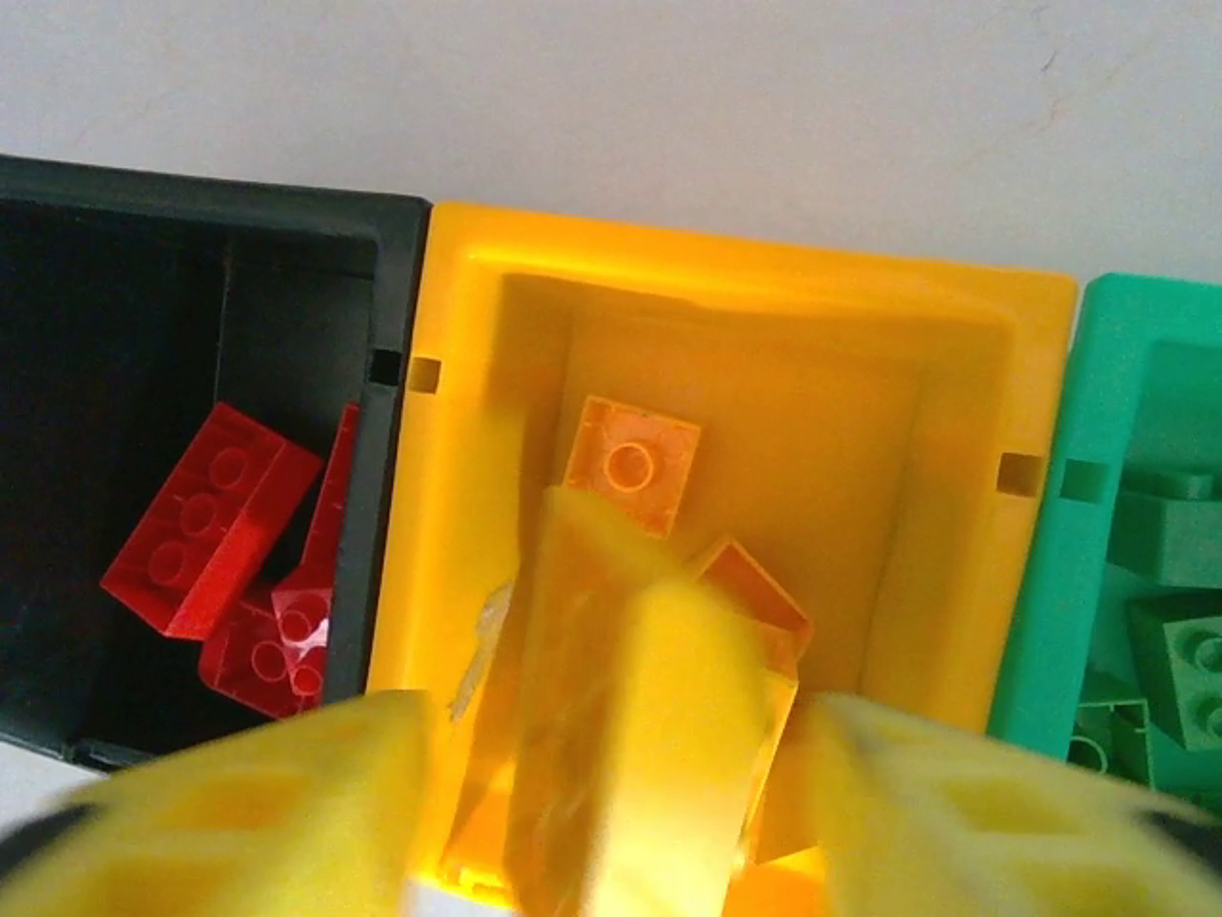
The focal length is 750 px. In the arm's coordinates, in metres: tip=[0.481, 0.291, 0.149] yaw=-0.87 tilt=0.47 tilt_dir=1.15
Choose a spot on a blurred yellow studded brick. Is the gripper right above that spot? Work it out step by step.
Blurred yellow studded brick: at (650, 765)
Spot straight below the gripper: (618, 727)
Offset right in the picture ≈ 0.005 m
Offset up in the picture ≈ 0.000 m
Picture right, in the arm's axes = (cos(yaw), sin(yaw)) = (cos(-0.87), sin(-0.87)) = (0.645, -0.764)
Picture up, in the arm's axes = (-sin(yaw), cos(yaw)) = (0.764, 0.645)
Move = offset right × picture right + offset up × picture up = 0.005 × (0.645, -0.764) + 0.000 × (0.764, 0.645) = (0.003, -0.004) m
Target = tip + move = (0.481, 0.291) + (0.003, -0.004) = (0.484, 0.287) m
Distance to move = √(0.003² + (-0.004)²) = 0.005 m
Lined up (within 0.02 m)? 0.005 < 0.02, so yes
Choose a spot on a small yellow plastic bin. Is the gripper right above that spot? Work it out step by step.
Small yellow plastic bin: at (478, 287)
Spot straight below the gripper: (618, 727)
Offset right in the picture ≈ -0.041 m
Offset up in the picture ≈ 0.065 m
Picture right, in the arm's axes = (cos(yaw), sin(yaw)) = (cos(-0.87), sin(-0.87)) = (0.645, -0.764)
Picture up, in the arm's axes = (-sin(yaw), cos(yaw)) = (0.764, 0.645)
Move = offset right × picture right + offset up × picture up = -0.041 × (0.645, -0.764) + 0.065 × (0.764, 0.645) = (0.023, 0.073) m
Target = tip + move = (0.481, 0.291) + (0.023, 0.073) = (0.504, 0.364) m
Distance to move = √(0.023² + 0.073²) = 0.077 m
Lined up (within 0.02 m)? 0.077 ≥ 0.02, so no
